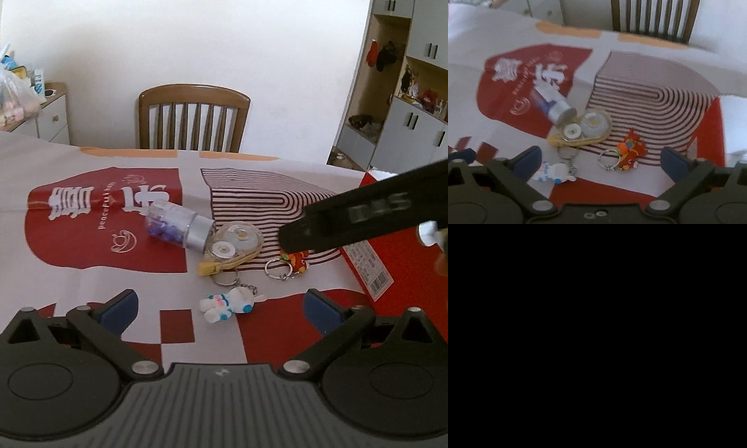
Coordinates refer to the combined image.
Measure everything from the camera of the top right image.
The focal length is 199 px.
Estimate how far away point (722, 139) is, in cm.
14.2
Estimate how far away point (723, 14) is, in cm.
82.5
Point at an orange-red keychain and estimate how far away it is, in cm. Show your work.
Pixel: (630, 149)
Edge pixels: (616, 146), (634, 167)
Apparent size = sqrt((634 - 616)^2 + (167 - 146)^2) = 28 px
True size ≈ 3.5 cm
Distance from the camera = focal length * true size / apparent size = 199 * 3.5 / 28 = 24.9 cm
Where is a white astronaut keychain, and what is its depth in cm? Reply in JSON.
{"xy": [555, 172], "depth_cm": 22.3}
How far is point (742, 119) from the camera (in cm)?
18.2
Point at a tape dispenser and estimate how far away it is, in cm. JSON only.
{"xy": [587, 127], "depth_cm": 26.6}
